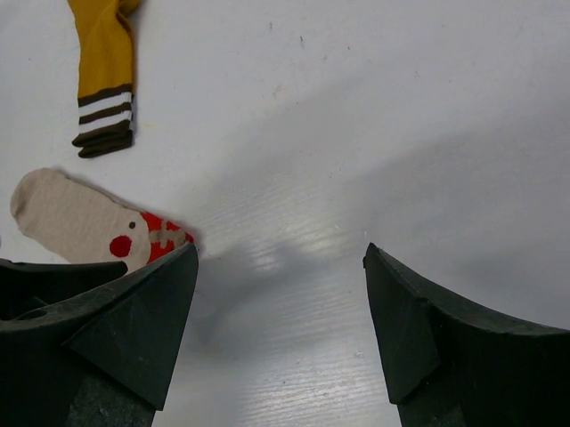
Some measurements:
If detections are sorted by top-left-origin y in ascending order, which comes first, the striped cuff near 102,124 or the beige sock near 71,221?
the striped cuff

To drag a selection box from the center of the beige sock near 71,221 to the center of the striped cuff near 102,124 in top-origin pixel coordinates, would the y displacement be positive or negative?
negative

